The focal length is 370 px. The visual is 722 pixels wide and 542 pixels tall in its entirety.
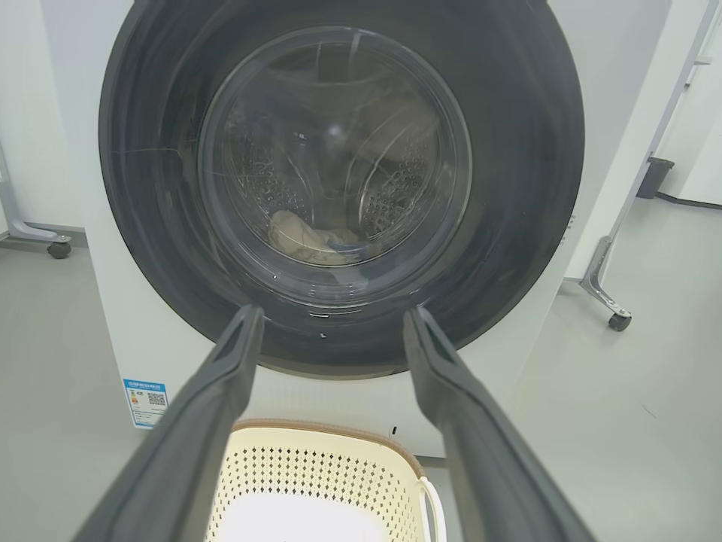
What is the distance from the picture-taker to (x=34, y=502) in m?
0.489

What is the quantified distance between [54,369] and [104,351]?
95mm

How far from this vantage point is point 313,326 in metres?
0.449

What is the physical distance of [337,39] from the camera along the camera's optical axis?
0.347 m

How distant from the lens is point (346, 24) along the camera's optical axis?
1.110ft

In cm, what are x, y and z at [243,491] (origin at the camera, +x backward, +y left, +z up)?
(-52.9, 17.1, -32.2)

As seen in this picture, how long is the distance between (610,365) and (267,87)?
1.044 meters

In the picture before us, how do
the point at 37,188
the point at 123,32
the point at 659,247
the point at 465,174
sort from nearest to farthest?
the point at 123,32 → the point at 465,174 → the point at 37,188 → the point at 659,247

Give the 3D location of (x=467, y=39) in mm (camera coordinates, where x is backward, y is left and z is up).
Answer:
(-322, -94, 203)

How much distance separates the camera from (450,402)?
0.251ft

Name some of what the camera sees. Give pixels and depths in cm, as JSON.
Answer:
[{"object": "pale clothes", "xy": [307, 237], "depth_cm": 48.9}]

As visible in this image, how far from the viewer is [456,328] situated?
43.4cm

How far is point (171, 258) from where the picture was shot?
1.310 feet

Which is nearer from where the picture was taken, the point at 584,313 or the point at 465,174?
the point at 465,174

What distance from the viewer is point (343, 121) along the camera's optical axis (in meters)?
0.409

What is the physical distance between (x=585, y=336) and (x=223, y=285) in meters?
1.038

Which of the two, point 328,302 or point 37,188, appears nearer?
point 328,302

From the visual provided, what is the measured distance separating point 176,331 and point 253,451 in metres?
0.202
